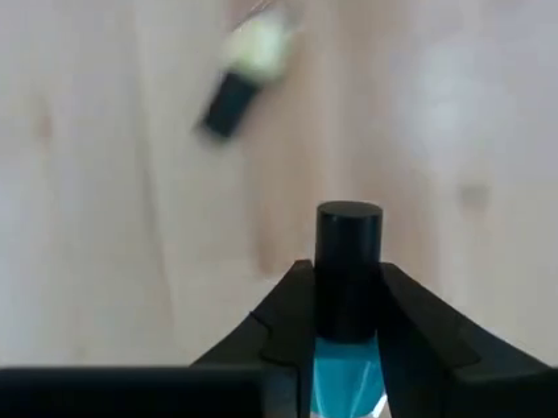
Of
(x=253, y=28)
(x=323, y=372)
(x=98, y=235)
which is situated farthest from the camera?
(x=98, y=235)

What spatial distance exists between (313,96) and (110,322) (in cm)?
14.5

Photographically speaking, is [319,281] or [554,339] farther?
[554,339]

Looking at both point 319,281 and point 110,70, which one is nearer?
point 319,281

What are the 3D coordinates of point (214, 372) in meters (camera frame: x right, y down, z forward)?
(-0.005, 0.013, 0.035)

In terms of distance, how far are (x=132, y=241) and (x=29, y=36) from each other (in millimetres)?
106

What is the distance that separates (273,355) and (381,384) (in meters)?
0.042

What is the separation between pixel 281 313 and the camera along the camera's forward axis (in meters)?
0.075

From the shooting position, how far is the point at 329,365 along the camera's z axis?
0.088 metres

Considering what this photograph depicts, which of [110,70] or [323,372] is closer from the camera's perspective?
[323,372]

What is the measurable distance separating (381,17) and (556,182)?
0.358ft

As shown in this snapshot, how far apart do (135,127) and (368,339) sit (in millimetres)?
155

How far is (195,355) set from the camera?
208mm

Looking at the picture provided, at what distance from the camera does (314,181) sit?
0.196m

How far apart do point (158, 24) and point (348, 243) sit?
0.515ft

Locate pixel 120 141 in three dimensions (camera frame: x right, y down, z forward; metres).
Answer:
(-0.073, -0.031, 0.203)

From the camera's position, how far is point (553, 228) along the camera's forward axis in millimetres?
188

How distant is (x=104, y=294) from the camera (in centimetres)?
21.0

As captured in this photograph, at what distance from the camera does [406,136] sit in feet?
0.627

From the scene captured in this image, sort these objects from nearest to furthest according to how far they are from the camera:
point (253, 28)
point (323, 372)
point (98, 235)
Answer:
point (323, 372) < point (253, 28) < point (98, 235)

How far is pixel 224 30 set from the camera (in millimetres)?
194

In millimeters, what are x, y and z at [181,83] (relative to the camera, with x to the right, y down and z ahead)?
(-44, -58, 198)

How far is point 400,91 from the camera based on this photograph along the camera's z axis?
0.190 metres
